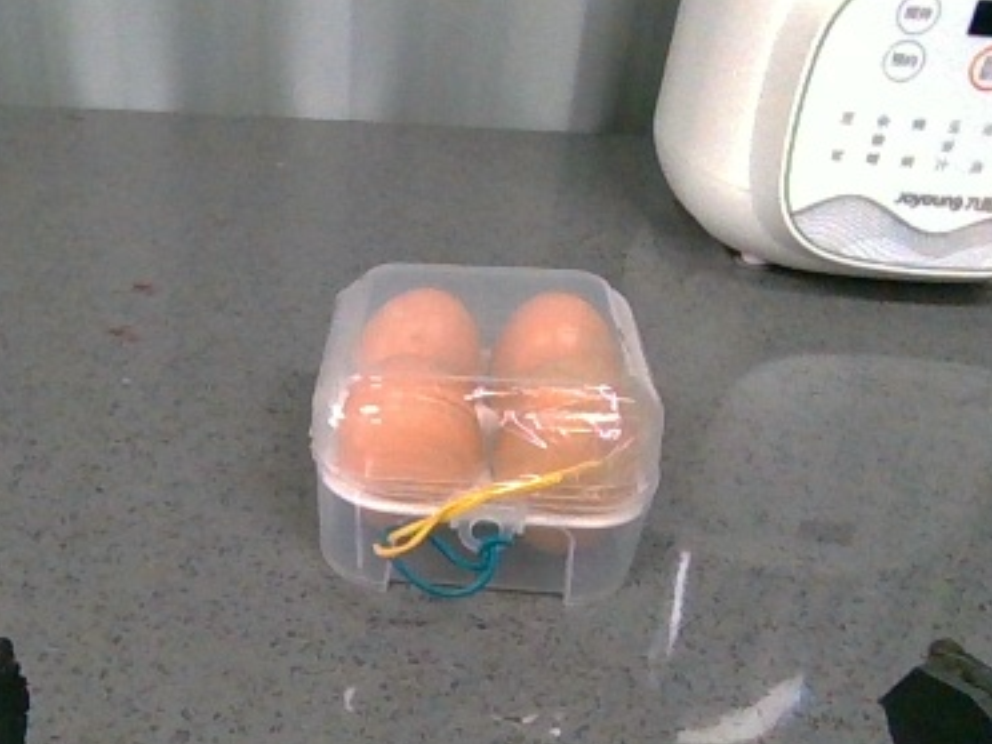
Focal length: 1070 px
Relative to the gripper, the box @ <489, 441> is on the right.
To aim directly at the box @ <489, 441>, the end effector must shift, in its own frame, down.
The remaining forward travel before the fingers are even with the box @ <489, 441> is 7.0 in.
